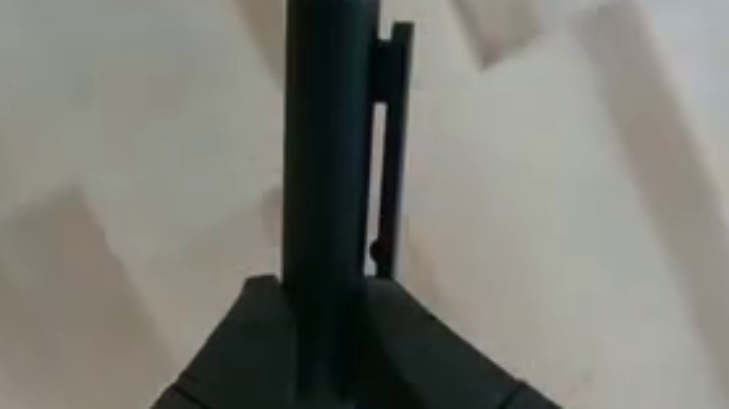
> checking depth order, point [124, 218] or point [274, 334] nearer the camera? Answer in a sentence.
I'd say point [274, 334].
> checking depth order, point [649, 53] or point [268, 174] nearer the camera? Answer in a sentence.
I'd say point [268, 174].
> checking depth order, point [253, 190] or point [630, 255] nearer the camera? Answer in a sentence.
I'd say point [253, 190].
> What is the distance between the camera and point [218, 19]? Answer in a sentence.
Point [218, 19] sits about 16.4 cm away.
